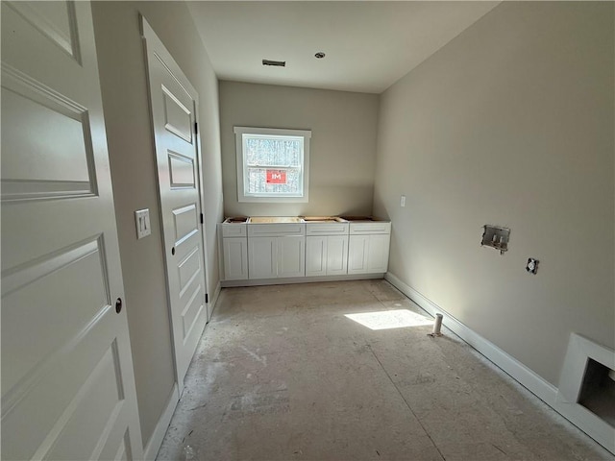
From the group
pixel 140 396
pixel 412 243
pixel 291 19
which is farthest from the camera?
pixel 412 243

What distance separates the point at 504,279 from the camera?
6.15ft

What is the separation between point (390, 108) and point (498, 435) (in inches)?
134

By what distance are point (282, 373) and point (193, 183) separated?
1.58 meters

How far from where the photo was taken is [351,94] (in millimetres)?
3568

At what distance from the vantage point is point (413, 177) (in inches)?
114

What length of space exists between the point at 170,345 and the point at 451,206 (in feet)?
8.22

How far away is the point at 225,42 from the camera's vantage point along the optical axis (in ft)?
7.75

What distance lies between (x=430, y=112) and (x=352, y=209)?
1.70 metres

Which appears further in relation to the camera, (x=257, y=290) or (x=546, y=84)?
(x=257, y=290)

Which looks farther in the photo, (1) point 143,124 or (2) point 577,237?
(2) point 577,237

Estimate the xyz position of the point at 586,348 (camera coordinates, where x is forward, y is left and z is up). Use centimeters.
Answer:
(139, -156, -66)

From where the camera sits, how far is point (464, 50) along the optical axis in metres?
2.14

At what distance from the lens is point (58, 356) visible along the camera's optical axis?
577mm

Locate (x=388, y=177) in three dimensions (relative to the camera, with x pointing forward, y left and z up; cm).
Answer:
(346, -113, 74)

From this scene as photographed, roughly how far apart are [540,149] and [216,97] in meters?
3.23

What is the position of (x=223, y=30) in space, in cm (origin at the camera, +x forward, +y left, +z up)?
(218, 74, 176)

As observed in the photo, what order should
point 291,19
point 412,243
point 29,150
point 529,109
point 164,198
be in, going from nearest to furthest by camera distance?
point 29,150
point 164,198
point 529,109
point 291,19
point 412,243

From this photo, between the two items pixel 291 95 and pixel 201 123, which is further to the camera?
pixel 291 95

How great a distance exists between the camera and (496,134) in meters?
1.88

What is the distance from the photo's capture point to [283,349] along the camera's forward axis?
2.06 meters

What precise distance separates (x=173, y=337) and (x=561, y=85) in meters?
2.75

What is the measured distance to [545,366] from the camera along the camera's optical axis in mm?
1611
